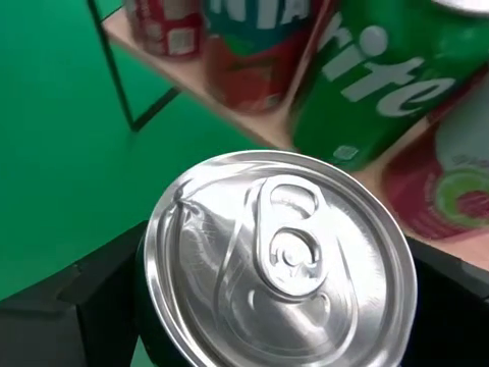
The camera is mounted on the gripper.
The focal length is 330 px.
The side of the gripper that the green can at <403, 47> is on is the right.
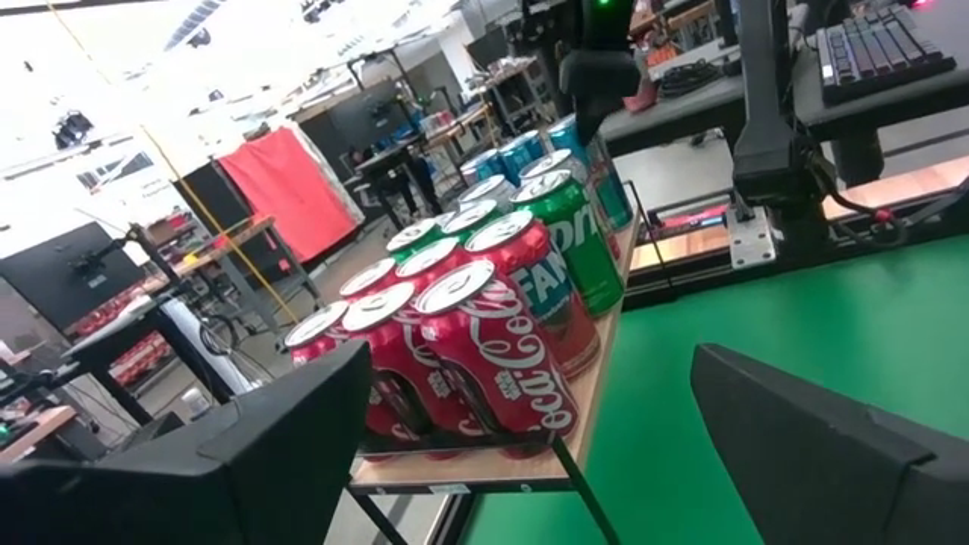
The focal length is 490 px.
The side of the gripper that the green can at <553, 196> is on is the right.
